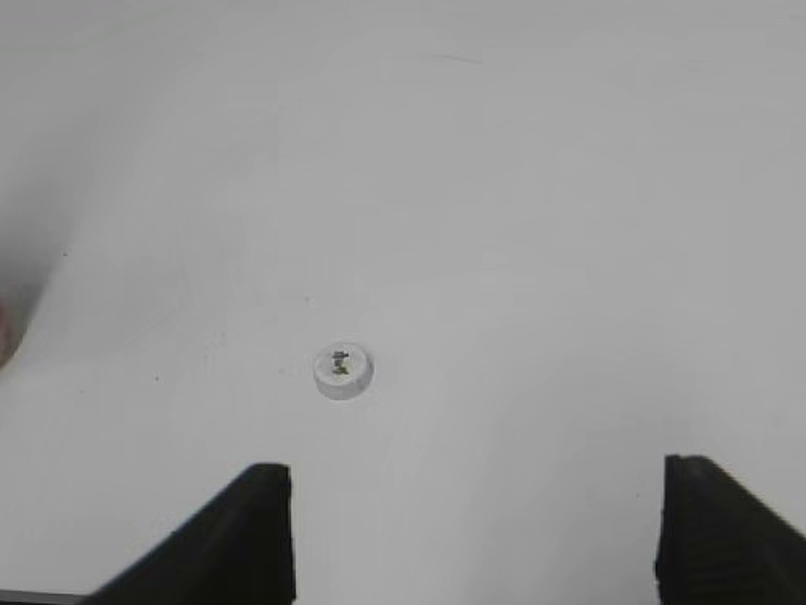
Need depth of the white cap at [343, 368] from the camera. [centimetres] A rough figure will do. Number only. 41
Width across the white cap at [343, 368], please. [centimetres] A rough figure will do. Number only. 3
